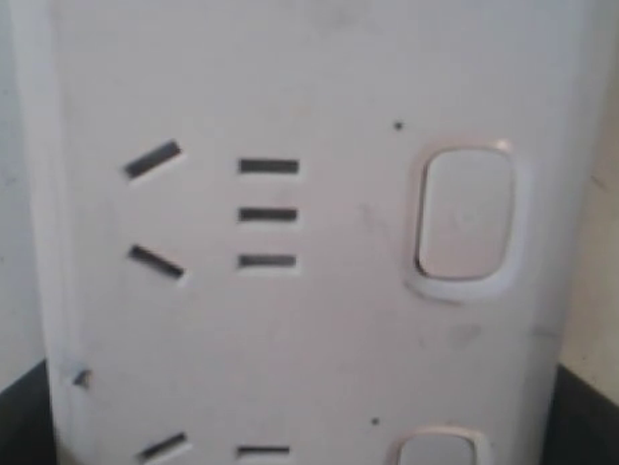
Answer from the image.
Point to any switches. x=466, y=219
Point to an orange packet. no orange packet in this image
